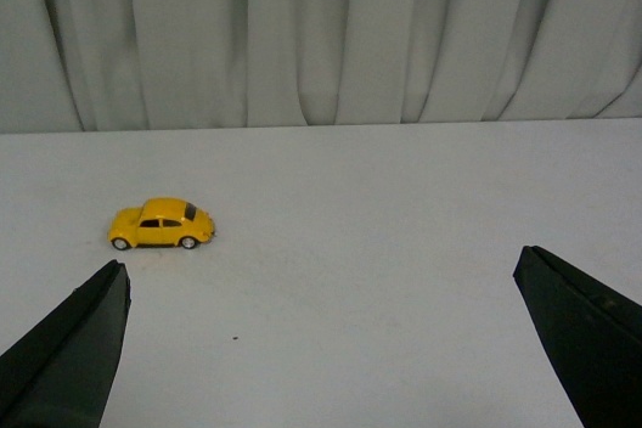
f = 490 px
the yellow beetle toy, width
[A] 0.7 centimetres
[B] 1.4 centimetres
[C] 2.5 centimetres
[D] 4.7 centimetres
D
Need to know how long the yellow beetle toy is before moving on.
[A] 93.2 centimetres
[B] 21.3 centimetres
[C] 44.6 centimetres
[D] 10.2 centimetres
D
